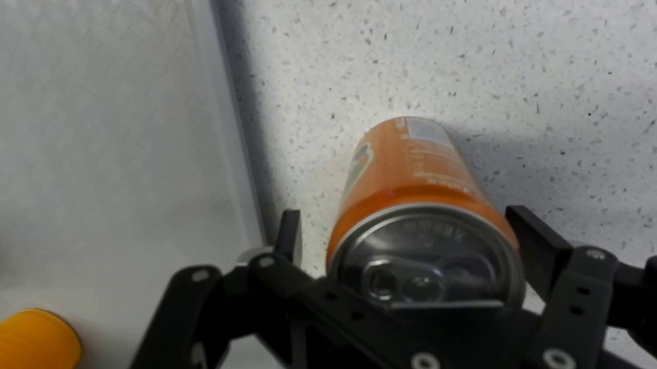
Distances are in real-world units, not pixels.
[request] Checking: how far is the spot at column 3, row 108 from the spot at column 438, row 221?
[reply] About 25.2 cm.
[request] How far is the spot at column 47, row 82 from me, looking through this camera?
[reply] About 20.7 cm.
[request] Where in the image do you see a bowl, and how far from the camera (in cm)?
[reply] No bowl in view.
